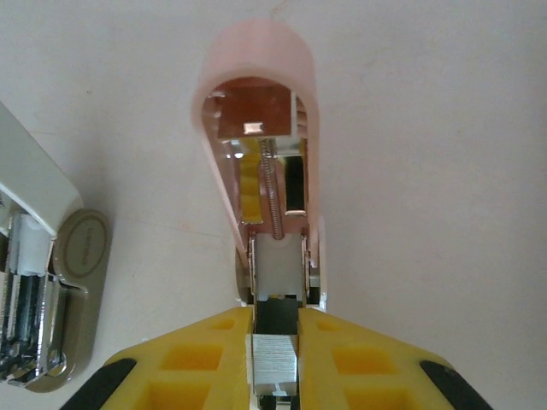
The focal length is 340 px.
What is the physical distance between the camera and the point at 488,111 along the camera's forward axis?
0.113 m

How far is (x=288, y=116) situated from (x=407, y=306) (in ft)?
0.272

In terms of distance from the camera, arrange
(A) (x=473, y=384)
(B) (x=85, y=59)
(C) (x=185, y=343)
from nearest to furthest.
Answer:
(C) (x=185, y=343)
(A) (x=473, y=384)
(B) (x=85, y=59)

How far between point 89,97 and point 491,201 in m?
0.151

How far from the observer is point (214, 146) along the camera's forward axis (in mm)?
62

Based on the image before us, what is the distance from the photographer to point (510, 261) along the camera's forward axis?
10.9 centimetres

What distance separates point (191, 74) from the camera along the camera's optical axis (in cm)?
12.6

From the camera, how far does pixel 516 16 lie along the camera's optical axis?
11.4 centimetres

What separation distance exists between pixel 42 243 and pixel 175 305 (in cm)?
4.7

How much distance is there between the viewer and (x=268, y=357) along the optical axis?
0.090m

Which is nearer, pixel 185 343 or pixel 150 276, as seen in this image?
pixel 185 343

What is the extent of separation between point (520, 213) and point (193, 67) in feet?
0.410

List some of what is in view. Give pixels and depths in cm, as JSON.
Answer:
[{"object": "pink stapler", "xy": [256, 102], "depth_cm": 5.9}]

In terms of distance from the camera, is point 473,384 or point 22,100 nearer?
point 473,384

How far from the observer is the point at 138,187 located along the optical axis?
0.409ft

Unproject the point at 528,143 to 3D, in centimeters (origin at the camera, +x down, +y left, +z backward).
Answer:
(-2.0, -8.5, -11.1)

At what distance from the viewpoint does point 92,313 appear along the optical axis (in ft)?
0.392

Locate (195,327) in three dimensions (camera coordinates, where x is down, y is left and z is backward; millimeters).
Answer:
(28, 18, -77)
